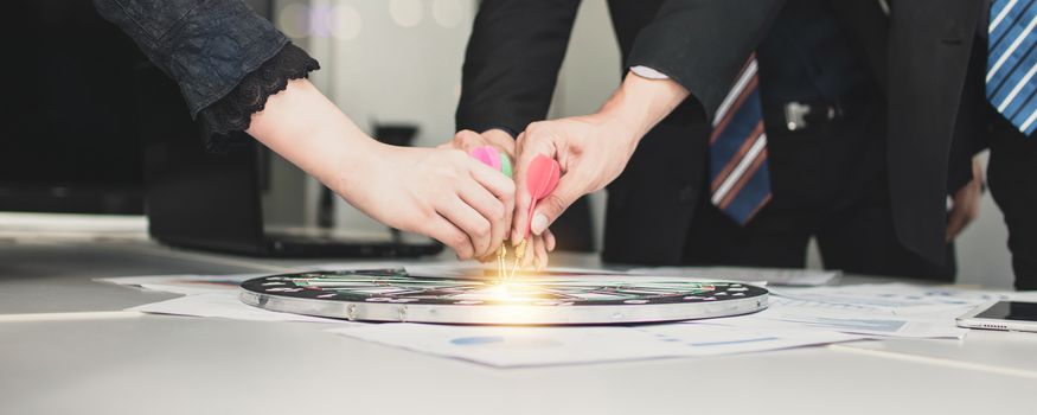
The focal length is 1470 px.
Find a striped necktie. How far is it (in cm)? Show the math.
Location: (740, 151)
Opposite edges: (737, 222), (750, 57)
Size in pixels = √((750 - 737)² + (222 - 57)²) = 166 px
Actual size ≈ 19.7 cm
Depth = focal length × actual size / size in pixels = 1470 × 19.7 / 166 = 174.5 cm
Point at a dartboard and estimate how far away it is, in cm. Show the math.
Location: (500, 298)
Opposite edges: (244, 294), (763, 301)
Size in pixels = √((763 - 244)² + (301 - 294)²) = 519 px
Actual size ≈ 38.2 cm
Depth = focal length × actual size / size in pixels = 1470 × 38.2 / 519 = 108.2 cm
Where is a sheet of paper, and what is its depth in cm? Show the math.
Location: (581, 343)
Opposite edges: (334, 329), (861, 338)
Size in pixels = √((861 - 334)² + (338 - 329)²) = 527 px
Actual size ≈ 34.5 cm
Depth = focal length × actual size / size in pixels = 1470 × 34.5 / 527 = 96.2 cm
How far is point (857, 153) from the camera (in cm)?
175.8
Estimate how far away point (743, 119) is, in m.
1.739
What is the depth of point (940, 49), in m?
1.437
